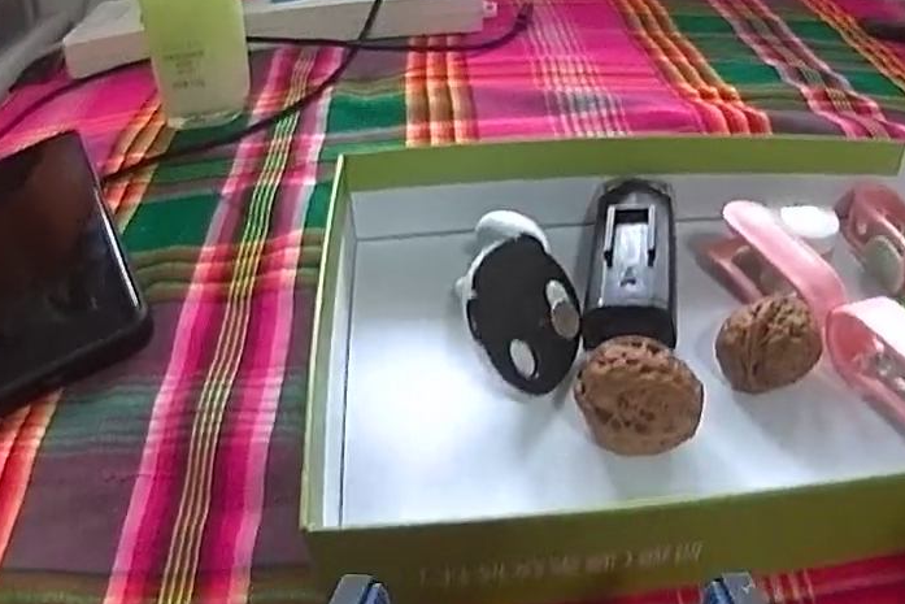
Euclidean the green-and-white shallow box @ [447, 483]–the brown wrinkled walnut @ [642, 402] (centimetres): 5
the brown wrinkled walnut @ [642, 402] grip opening (centimetres): 3
